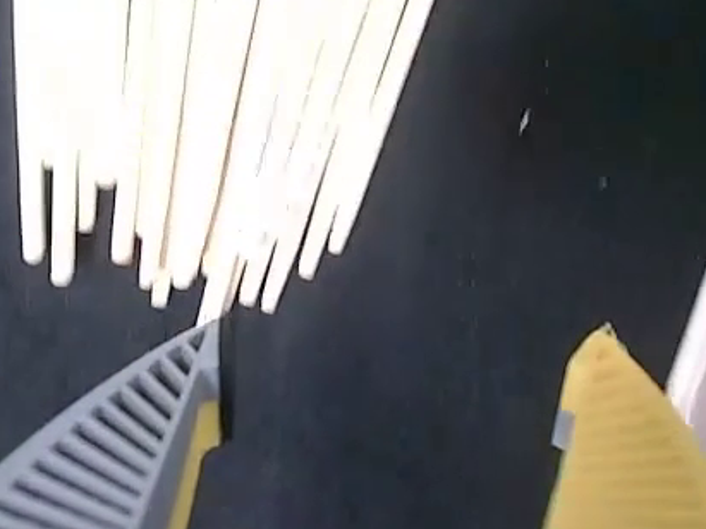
Say how far the sticks located at column 236, row 43 is from the surface at column 703, row 457. Measure in centimeters. No need to be exact.
Answer: 14
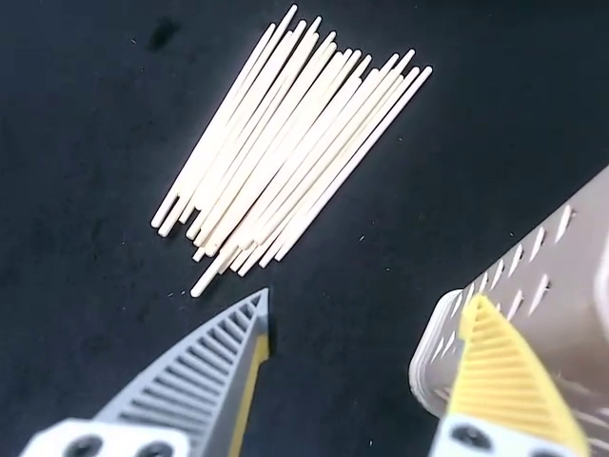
Say how far the wooden chopsticks located at column 285, row 143 is from the surface at column 35, row 284. Measure in centimeters. No need to be exact.
Answer: 18
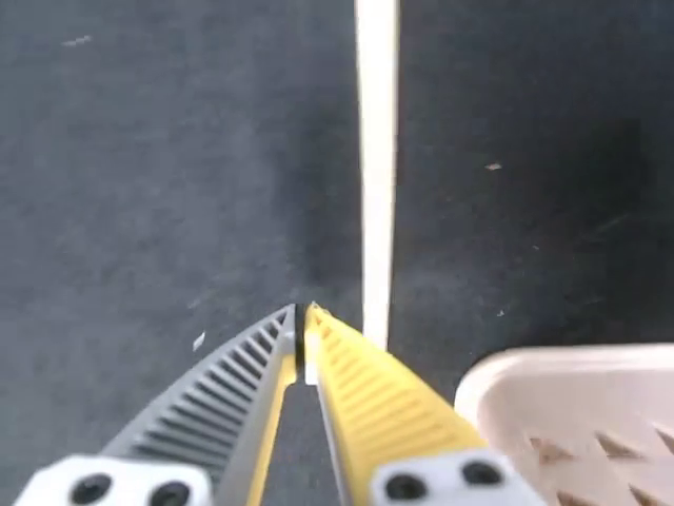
Say how far the surface at column 394, row 349 is from the basket located at column 569, row 400. Measure in centimeters. No need to be exact.
Answer: 6
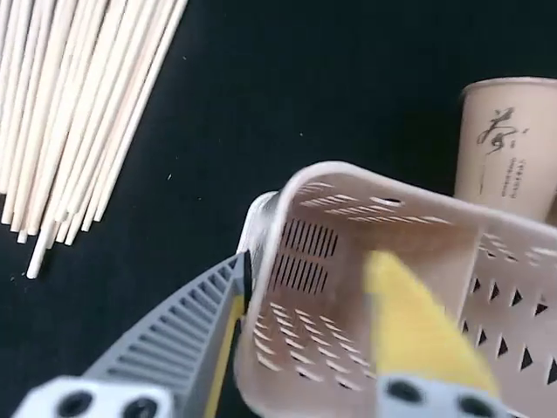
Say how far the surface at column 176, row 144 is from the wooden chopsticks located at column 76, row 104. Measure in centimeters. No need to be exact.
Answer: 7
